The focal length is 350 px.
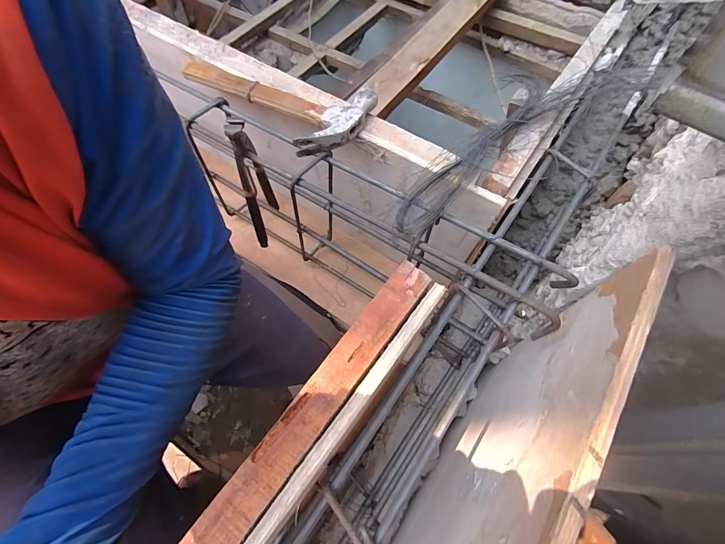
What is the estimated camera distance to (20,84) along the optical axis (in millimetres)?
136

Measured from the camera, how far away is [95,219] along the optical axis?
20.0cm

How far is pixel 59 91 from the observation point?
0.146m

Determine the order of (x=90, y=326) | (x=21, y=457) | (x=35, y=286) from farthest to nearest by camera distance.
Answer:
(x=21, y=457) → (x=90, y=326) → (x=35, y=286)

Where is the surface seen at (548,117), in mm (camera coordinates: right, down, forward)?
(247, -206, 470)

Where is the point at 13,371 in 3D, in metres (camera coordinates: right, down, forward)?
(-0.254, 0.072, 0.257)

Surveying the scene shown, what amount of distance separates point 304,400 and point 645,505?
81.1 cm

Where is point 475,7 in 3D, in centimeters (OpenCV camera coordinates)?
(42.5, -99.9, 133.2)

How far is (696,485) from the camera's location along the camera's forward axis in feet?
1.006

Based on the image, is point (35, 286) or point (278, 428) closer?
point (35, 286)

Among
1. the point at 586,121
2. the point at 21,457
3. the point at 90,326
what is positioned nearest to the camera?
the point at 90,326

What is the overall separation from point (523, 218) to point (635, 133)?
219 millimetres

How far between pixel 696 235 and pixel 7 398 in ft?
1.897

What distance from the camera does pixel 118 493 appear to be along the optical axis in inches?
9.54

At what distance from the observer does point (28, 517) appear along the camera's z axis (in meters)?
0.219

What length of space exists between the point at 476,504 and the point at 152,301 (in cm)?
33.4

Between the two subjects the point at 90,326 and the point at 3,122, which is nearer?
the point at 3,122

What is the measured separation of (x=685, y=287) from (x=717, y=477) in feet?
0.524

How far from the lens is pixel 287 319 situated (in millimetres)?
560

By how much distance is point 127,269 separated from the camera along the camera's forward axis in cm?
24.7

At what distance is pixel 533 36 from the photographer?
1538 mm

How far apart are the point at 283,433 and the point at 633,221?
0.408 metres

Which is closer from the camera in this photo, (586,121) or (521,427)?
(521,427)
